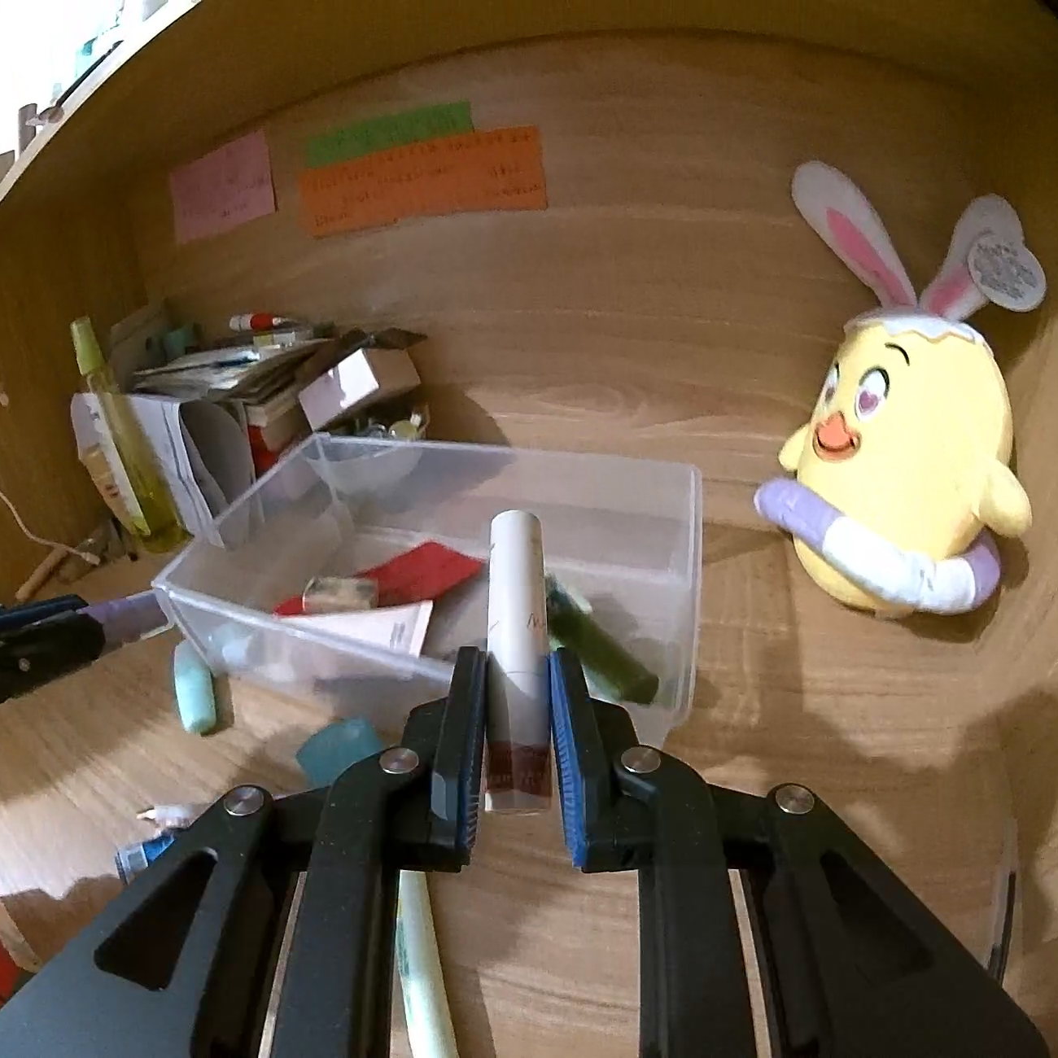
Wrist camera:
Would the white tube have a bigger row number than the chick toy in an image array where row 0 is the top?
Yes
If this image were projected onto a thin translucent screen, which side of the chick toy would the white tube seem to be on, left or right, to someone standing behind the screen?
Right
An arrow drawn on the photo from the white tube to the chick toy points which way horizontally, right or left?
Right
